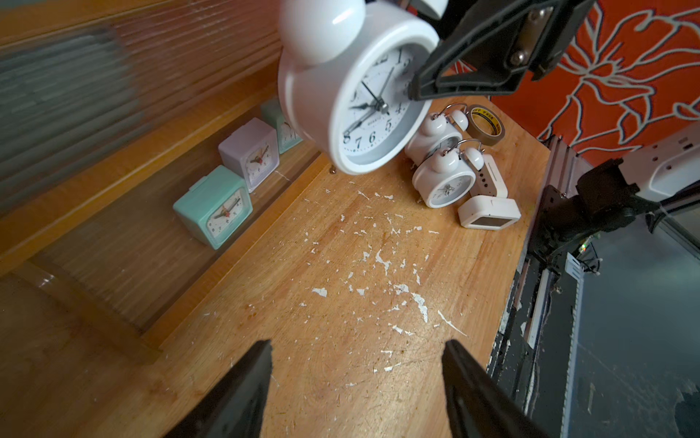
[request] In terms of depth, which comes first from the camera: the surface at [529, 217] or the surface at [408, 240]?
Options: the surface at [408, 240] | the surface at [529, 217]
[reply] the surface at [408, 240]
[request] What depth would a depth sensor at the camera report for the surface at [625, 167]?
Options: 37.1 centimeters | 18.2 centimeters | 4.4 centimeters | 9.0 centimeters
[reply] 37.1 centimeters
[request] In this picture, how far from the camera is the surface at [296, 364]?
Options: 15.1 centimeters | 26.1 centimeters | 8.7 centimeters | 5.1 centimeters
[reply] 26.1 centimeters
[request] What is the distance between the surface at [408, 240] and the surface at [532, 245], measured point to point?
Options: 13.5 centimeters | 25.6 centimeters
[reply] 25.6 centimeters
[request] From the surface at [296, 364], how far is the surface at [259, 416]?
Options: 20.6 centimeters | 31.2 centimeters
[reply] 20.6 centimeters
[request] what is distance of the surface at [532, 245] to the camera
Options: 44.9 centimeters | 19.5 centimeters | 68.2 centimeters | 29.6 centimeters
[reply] 44.9 centimeters
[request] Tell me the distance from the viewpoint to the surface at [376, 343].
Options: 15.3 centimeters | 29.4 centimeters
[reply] 29.4 centimeters
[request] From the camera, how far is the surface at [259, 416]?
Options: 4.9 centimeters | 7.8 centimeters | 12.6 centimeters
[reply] 7.8 centimeters
